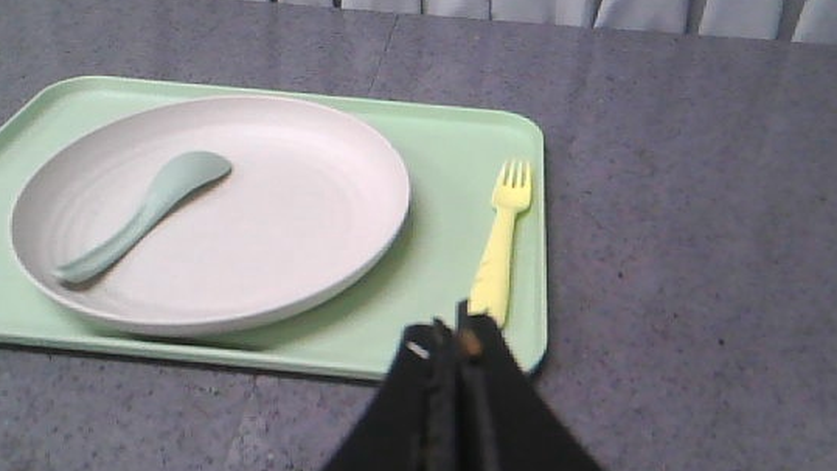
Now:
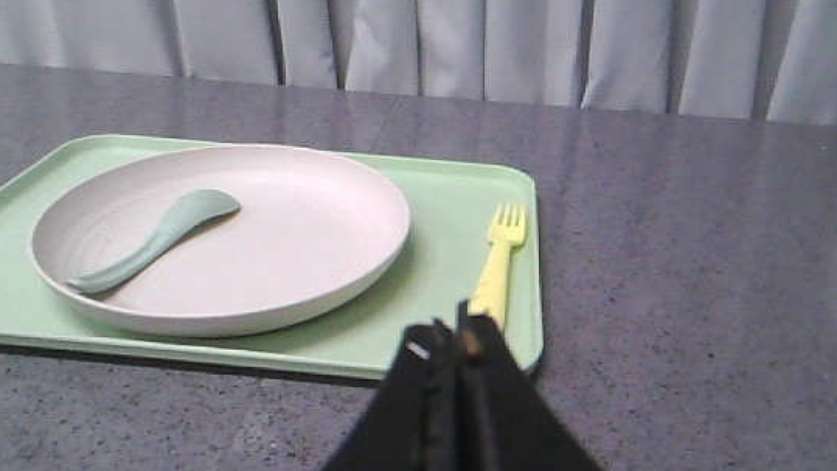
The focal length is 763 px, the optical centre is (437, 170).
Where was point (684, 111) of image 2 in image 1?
[705, 30]
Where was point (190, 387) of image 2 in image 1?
[184, 387]
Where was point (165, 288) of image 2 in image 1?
[154, 273]
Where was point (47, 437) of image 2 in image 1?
[39, 448]
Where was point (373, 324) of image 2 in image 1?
[373, 308]
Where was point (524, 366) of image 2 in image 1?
[525, 366]
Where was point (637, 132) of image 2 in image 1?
[652, 60]
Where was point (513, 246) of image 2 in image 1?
[518, 212]
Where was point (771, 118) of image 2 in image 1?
[797, 39]
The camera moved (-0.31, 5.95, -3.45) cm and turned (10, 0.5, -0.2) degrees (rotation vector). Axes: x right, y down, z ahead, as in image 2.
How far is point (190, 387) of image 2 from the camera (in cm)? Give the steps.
Same point in image 1: (184, 387)
Lens distortion: small
With the camera's turn undone = (184, 387) rotated by (-10, -0.5, 0.2) degrees = (158, 540)
Shift in y = 540 - 387 = 153 px
Pixels from centre = 540 - 170 = 370 px
Depth = (focal length * move down - pixels from centre * move ahead) / shift = (763 * 5.95 - 370 * (-3.45)) / 153 = (4539.85 - (-1276.5)) / 153 = 5816.35 / 153 = 38.0 cm
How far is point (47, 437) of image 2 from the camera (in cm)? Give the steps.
Same point in image 1: (39, 448)
Lens distortion: small
With the camera's turn undone = (39, 448) rotated by (-10, -0.5, 0.2) degrees = (-5, 611)
Shift in y = 611 - 437 = 174 px
Pixels from centre = 611 - 170 = 441 px
Depth = (focal length * move down - pixels from centre * move ahead) / shift = (763 * 5.95 - 441 * (-3.45)) / 174 = (4539.85 - (-1521.45)) / 174 = 6061.3 / 174 = 34.8 cm
